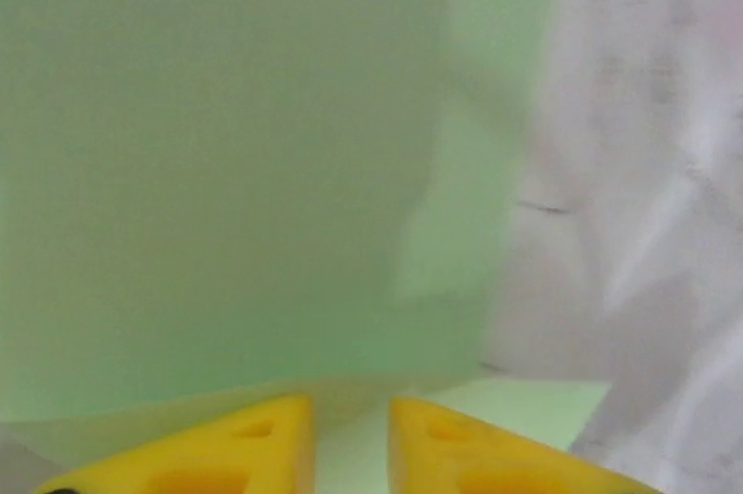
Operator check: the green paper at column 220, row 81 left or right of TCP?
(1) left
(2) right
(1)
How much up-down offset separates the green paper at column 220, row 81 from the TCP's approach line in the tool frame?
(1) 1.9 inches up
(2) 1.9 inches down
(1)
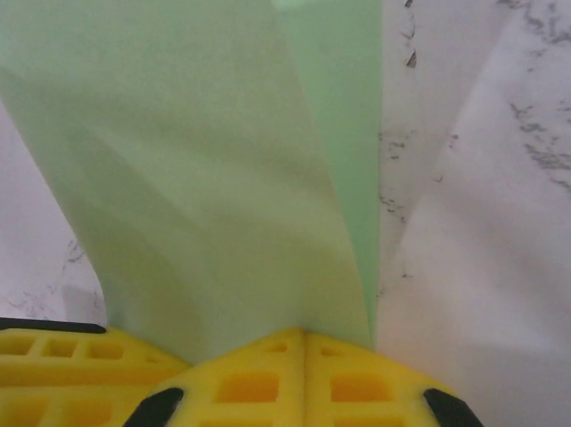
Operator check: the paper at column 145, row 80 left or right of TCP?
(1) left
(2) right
(1)
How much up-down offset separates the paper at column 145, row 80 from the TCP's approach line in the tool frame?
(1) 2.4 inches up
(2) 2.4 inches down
(1)
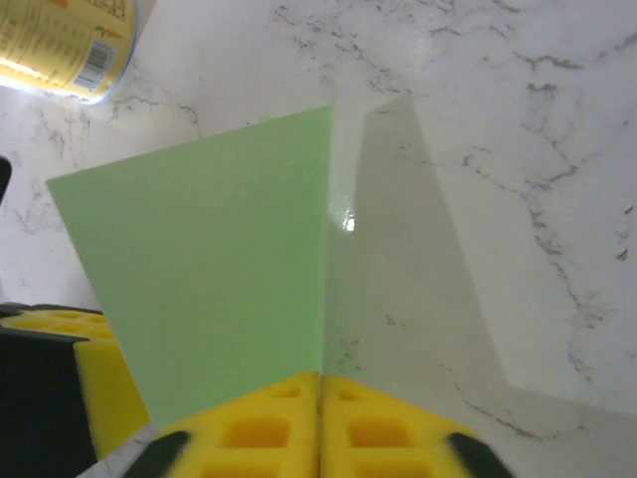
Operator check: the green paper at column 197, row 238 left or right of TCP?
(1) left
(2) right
(1)
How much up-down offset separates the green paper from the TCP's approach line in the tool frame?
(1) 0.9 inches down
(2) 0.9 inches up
(2)
